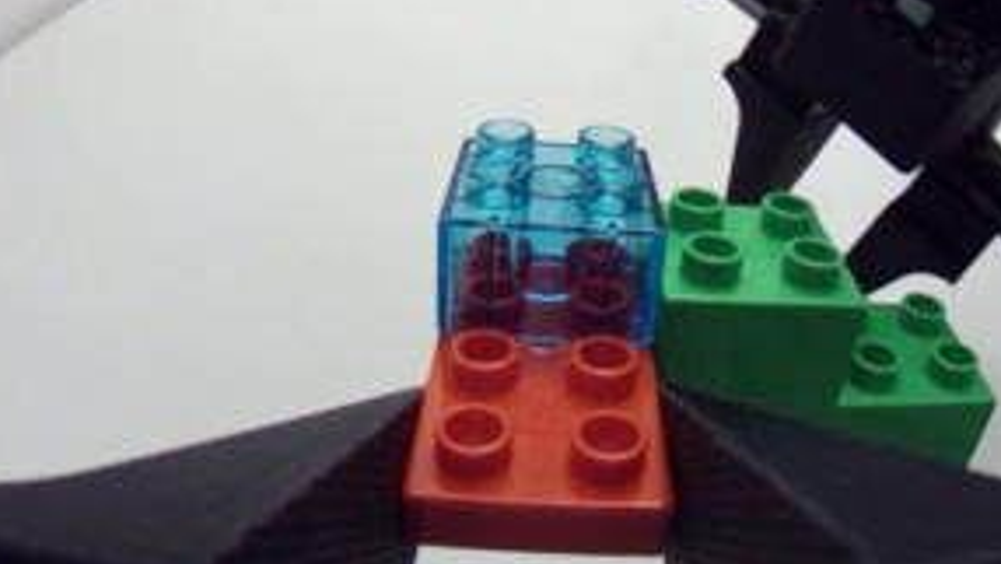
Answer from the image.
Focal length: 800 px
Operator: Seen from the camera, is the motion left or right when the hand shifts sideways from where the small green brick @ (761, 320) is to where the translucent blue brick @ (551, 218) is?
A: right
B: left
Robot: B
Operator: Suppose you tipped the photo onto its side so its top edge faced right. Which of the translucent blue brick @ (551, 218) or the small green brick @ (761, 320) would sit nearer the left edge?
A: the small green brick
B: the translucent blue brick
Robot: A
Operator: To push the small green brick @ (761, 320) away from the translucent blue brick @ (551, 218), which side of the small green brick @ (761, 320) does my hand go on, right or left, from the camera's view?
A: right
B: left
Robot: B
